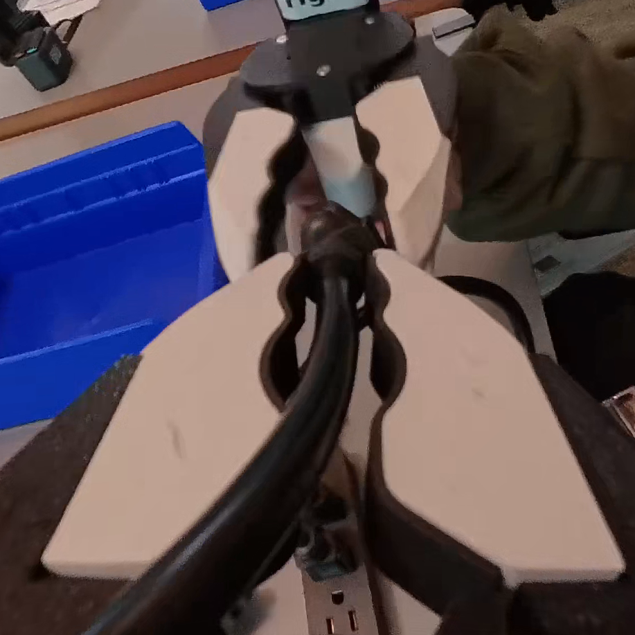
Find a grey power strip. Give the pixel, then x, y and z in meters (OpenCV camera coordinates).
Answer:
(337,605), at (0.012, 0.159, 0.312)

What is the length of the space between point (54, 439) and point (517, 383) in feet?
0.226

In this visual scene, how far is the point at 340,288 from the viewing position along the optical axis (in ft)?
0.364

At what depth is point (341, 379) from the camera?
8.1 centimetres

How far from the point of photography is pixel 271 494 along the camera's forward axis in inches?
2.80

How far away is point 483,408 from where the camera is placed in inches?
3.26

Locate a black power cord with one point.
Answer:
(215, 526)

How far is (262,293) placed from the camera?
0.360ft

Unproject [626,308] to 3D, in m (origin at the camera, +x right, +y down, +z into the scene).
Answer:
(0.225, -0.007, 0.398)

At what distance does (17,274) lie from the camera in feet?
1.979

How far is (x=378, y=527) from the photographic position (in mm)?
73

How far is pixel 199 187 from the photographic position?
52.4 cm

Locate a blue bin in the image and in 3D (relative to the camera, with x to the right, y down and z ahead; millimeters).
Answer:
(14, 310), at (-306, -7, 574)

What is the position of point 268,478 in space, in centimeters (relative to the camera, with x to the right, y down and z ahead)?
(-0.6, 2.1, 7.2)
